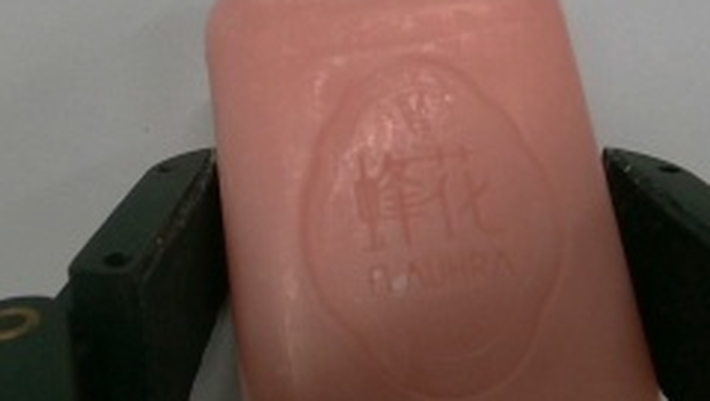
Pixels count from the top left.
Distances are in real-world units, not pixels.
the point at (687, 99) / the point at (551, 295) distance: 6cm
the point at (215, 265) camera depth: 9cm
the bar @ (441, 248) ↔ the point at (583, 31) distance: 7cm
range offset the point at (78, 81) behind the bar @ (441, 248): 3cm
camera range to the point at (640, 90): 12cm
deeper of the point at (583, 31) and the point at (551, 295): the point at (583, 31)
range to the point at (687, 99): 12cm
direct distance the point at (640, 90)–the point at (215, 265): 8cm
